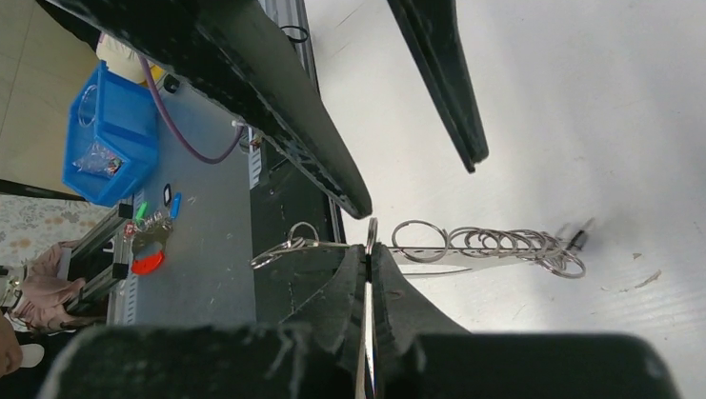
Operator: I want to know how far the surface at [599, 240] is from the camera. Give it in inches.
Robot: 10.6 in
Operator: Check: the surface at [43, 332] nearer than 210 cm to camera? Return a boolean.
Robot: true
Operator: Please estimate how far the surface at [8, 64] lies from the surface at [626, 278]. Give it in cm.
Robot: 312.0 cm
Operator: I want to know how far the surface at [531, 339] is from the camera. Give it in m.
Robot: 0.032 m
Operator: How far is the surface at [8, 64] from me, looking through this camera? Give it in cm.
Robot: 240.4 cm
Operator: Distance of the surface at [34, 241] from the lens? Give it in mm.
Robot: 2179 mm
